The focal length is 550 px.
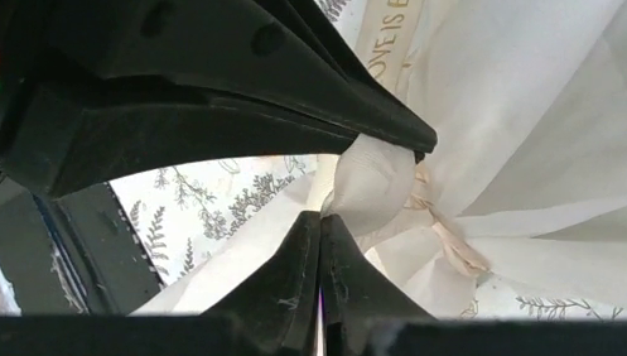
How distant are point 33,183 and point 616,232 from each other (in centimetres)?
19.3

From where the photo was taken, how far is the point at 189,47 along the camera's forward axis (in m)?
0.103

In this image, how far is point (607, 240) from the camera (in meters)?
0.203

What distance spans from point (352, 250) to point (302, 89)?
0.045 metres

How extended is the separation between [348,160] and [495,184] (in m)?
0.085

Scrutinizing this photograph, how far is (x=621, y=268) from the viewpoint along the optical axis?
0.663 ft

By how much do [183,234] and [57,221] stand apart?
4.26 inches

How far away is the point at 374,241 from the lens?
0.209 meters

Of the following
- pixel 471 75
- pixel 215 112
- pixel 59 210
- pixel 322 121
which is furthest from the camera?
pixel 59 210

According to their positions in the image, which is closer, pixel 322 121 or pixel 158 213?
pixel 322 121

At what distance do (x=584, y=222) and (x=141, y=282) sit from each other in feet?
0.895

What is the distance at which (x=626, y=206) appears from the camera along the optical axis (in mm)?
194

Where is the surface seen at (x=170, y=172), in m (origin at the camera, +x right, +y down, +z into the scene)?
(-0.092, -0.004, 0.355)

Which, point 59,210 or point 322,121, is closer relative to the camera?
point 322,121

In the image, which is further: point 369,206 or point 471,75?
point 471,75

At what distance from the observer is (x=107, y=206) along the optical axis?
37.5cm

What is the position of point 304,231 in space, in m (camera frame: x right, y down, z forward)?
(-0.002, 0.012, 0.124)

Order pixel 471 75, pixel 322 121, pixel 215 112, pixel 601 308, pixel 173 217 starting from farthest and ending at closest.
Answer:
pixel 173 217
pixel 601 308
pixel 471 75
pixel 322 121
pixel 215 112

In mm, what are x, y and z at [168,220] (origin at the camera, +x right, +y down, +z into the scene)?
(-94, 27, 356)

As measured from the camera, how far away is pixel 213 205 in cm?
34.2

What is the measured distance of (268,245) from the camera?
232mm

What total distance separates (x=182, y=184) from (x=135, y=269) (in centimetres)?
6.7

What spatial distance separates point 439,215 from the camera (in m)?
0.216
